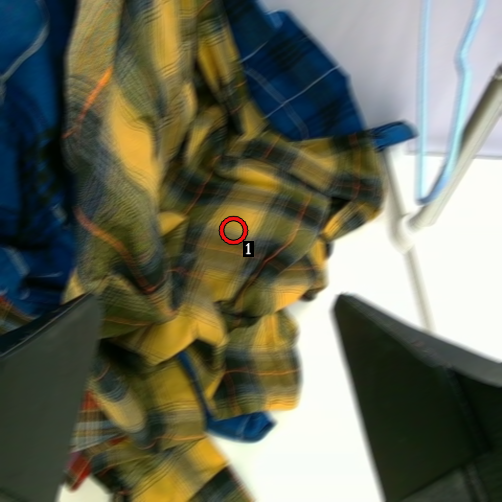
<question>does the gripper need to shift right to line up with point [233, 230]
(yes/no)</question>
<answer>yes</answer>
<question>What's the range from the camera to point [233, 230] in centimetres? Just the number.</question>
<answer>45.4</answer>
